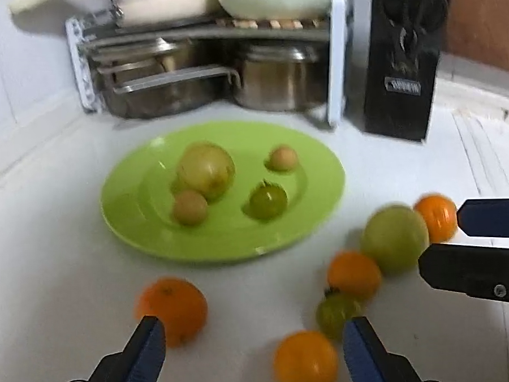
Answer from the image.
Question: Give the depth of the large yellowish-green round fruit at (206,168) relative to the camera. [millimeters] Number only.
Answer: 275

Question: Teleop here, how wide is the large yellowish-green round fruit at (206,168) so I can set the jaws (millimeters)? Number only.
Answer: 47

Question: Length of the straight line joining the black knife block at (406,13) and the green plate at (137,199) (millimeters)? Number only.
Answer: 333

